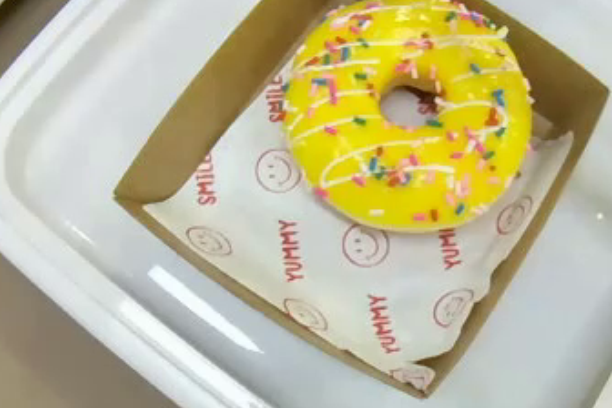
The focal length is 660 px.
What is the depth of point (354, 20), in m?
0.230
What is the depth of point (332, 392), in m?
0.239
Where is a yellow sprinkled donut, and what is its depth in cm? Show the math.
Position in the image: (427, 179)
Edges: (286, 112), (530, 112)
Size in the image = 530 - 286 = 244 px
Physical size ≈ 8.9 cm
Distance from the camera = focal length · physical size / size in the image = 660 · 8.9 / 244 = 24.1 cm
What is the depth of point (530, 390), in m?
0.249
